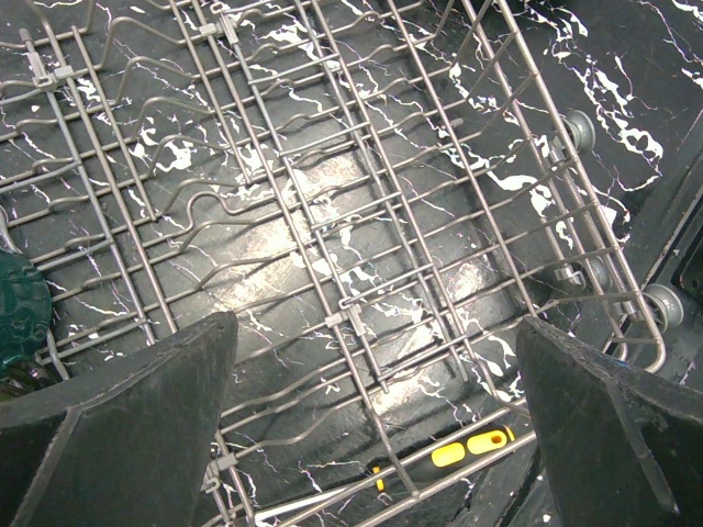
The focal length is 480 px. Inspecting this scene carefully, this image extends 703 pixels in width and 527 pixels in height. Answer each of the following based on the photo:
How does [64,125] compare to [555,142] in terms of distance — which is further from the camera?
[555,142]

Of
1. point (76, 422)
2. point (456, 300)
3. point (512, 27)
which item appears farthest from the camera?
point (456, 300)

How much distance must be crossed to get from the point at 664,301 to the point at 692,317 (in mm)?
35

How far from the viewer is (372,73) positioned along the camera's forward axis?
376mm

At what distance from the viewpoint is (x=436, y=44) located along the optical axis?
0.39 m

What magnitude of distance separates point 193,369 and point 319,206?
0.25m

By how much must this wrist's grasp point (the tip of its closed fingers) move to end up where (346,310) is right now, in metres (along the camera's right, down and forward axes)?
(-0.010, 0.014, 0.192)

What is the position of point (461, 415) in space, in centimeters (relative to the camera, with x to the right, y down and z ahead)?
(8.3, 11.4, 34.9)

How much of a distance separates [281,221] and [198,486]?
0.810ft

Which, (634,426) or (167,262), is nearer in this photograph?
(634,426)

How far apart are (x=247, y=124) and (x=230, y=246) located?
0.291 ft

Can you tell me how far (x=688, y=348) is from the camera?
0.38 metres

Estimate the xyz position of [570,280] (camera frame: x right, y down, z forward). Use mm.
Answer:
(177, 14, 372)

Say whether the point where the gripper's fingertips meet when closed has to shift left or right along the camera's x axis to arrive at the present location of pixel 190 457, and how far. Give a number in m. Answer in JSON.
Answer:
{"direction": "left", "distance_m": 0.046}

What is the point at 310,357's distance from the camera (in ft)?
1.12

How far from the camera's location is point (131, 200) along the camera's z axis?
34.0 centimetres

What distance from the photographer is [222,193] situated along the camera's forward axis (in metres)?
0.35

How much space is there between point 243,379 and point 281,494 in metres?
0.08

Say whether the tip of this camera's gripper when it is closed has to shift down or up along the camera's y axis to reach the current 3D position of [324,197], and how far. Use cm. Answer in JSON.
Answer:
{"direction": "up", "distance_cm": 6.9}

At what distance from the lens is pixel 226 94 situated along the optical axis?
0.36m

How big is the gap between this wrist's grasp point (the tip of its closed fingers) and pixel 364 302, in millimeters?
203

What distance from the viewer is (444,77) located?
1.256ft

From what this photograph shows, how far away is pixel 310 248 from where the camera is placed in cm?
35.2

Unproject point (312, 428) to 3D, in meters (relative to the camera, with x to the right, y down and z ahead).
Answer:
(-0.027, 0.116, 0.334)

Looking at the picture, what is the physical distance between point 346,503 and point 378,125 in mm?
280

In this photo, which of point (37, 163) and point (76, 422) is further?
point (37, 163)

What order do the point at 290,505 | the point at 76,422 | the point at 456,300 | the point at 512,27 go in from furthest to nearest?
the point at 456,300, the point at 290,505, the point at 512,27, the point at 76,422
